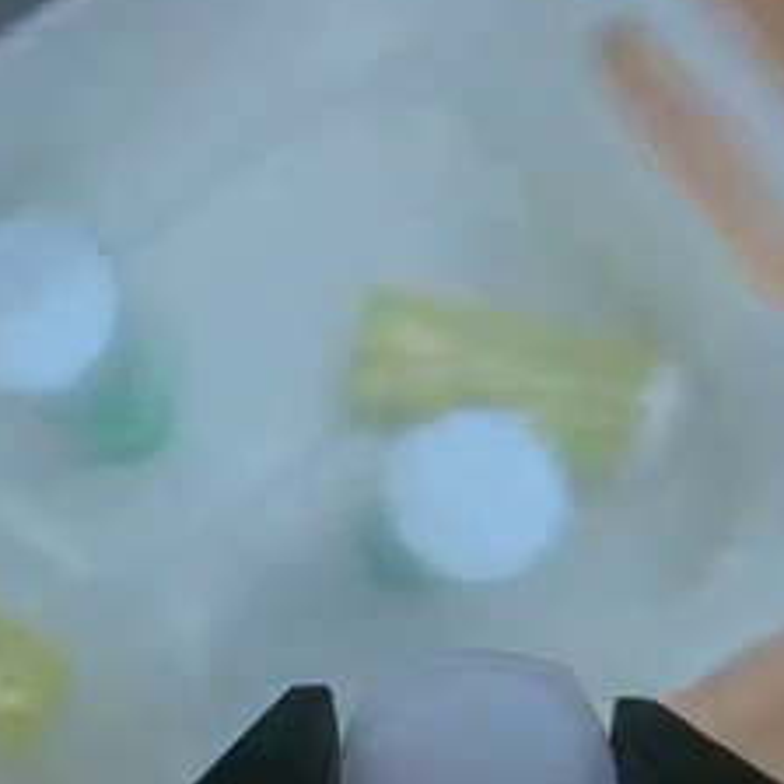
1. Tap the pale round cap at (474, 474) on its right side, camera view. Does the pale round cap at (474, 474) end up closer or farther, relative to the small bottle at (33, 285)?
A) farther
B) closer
B) closer
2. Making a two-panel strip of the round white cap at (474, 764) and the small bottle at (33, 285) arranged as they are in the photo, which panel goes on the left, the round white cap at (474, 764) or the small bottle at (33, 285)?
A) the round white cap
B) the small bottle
B) the small bottle
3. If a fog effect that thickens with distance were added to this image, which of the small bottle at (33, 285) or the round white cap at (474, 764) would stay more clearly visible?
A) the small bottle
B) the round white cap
B) the round white cap
